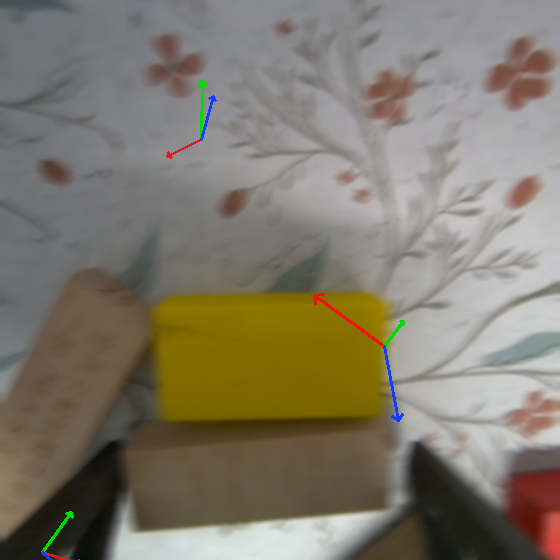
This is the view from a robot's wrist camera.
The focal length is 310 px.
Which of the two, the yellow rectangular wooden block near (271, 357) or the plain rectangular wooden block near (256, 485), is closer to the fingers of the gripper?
the plain rectangular wooden block
